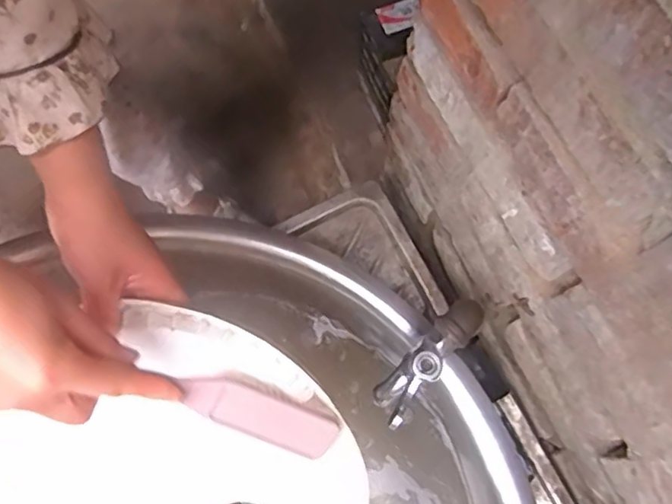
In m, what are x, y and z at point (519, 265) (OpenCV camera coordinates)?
(0.150, 0.011, 0.491)

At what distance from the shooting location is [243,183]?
1.21m

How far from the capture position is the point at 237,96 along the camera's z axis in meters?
1.22

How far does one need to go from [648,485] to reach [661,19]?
1.082 feet

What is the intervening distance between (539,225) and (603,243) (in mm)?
75

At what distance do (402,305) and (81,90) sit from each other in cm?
35.2

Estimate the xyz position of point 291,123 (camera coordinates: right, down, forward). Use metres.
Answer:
(-0.086, -0.250, 1.159)

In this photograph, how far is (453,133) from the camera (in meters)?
0.51

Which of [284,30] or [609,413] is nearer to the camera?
[609,413]

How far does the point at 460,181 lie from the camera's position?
1.773ft

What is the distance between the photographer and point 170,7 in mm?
1303

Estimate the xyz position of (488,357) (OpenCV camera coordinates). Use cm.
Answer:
(16.5, 11.4, 64.7)

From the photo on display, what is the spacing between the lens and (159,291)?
41.6cm

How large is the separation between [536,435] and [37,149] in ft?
1.65

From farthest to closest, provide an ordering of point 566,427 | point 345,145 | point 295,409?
point 345,145 → point 566,427 → point 295,409

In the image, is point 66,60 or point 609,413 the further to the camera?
point 609,413

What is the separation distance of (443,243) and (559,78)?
318mm

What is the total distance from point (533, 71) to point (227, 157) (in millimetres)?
926

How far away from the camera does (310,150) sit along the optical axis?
3.781ft

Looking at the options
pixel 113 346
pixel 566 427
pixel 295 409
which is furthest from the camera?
pixel 566 427

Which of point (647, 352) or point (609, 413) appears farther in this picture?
point (609, 413)

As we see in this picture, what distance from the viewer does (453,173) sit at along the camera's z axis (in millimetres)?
546

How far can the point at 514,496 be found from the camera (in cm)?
53.9
